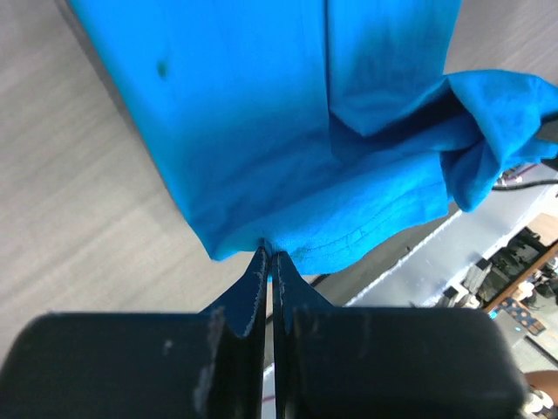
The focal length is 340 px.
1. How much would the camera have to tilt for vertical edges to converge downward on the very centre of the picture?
53°
